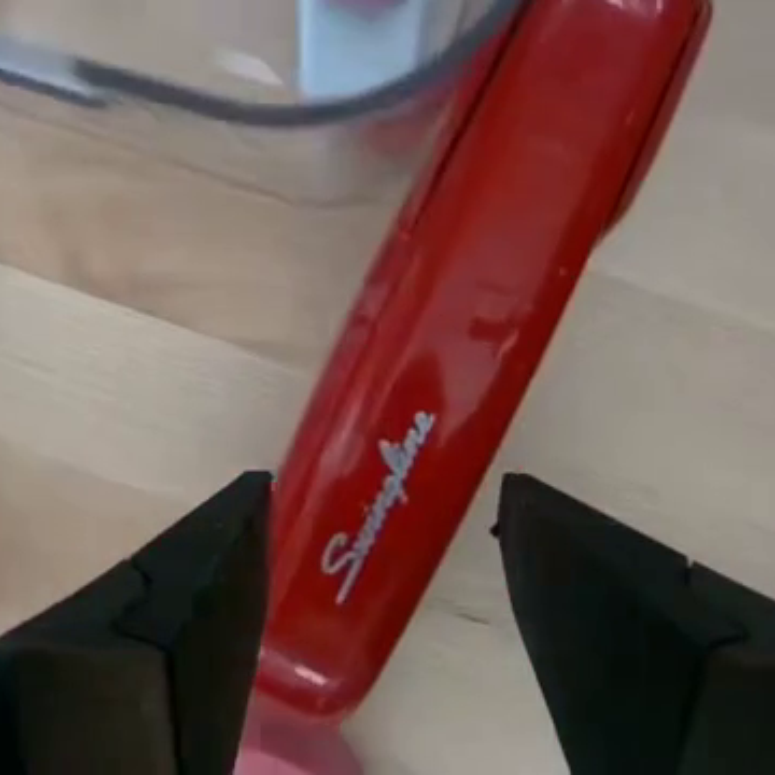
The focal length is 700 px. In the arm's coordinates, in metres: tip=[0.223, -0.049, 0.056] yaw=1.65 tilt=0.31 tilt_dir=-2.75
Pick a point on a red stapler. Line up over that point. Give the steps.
Red stapler: at (502, 323)
Where the gripper would land: (393, 486)
Error right in the picture ≈ 0.019 m
Error up in the picture ≈ 0.029 m
Picture right, in the arm's axes = (cos(yaw), sin(yaw)) = (cos(1.65), sin(1.65)) = (-0.079, 0.997)
Picture up, in the arm's axes = (-sin(yaw), cos(yaw)) = (-0.997, -0.079)
Move = error right * picture right + error up * picture up = 0.019 * (-0.079, 0.997) + 0.029 * (-0.997, -0.079) = (-0.030, 0.017) m
Goal = tip + move = (0.223, -0.049) + (-0.030, 0.017) = (0.193, -0.032) m
Length of the move = sqrt((-0.030)^2 + 0.017^2) = 0.034 m
Lined up before the move (within 0.02 m)? 0.034 >= 0.02, so no
